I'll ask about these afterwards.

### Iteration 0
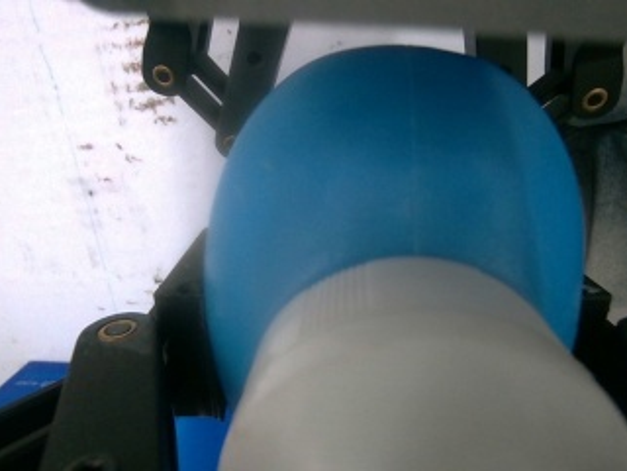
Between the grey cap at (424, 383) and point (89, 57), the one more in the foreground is the grey cap at (424, 383).
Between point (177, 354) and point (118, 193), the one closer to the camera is point (177, 354).
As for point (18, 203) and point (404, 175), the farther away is point (18, 203).
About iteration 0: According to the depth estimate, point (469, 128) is 7.5 cm from the camera.

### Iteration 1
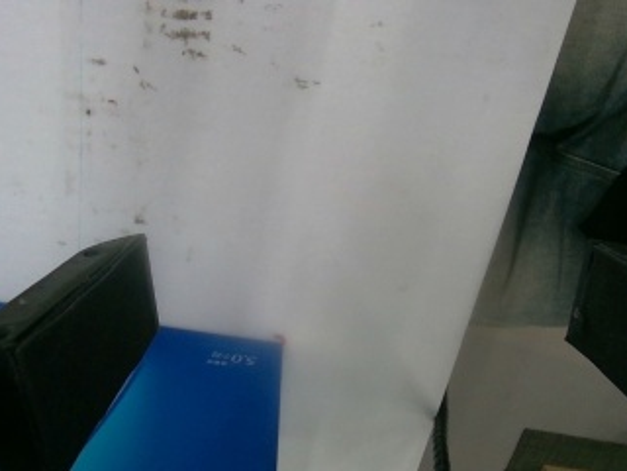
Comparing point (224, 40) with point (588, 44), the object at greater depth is point (588, 44).
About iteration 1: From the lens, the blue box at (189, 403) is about 25.6 cm away.
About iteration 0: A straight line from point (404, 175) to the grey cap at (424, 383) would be 3.6 cm long.
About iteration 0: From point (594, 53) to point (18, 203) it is 34.3 cm.
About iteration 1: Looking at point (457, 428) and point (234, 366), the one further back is point (457, 428).
